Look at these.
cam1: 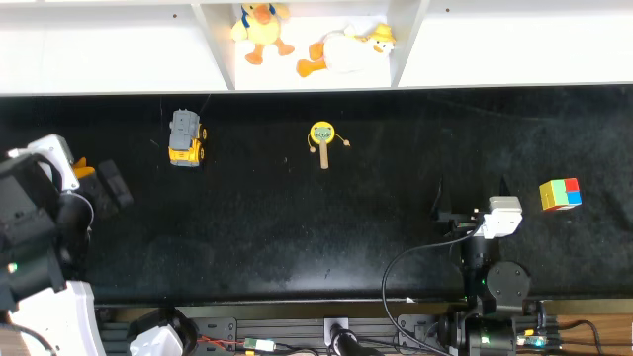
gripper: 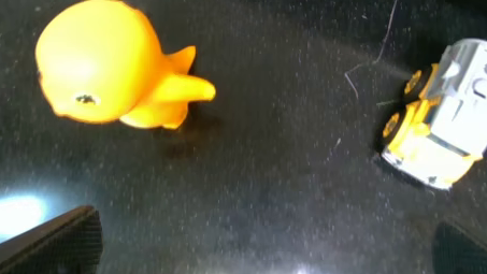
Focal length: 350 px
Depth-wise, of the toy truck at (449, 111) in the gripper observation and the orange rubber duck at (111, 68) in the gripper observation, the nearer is the orange rubber duck.
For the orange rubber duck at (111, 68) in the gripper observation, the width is sixty-three millimetres.
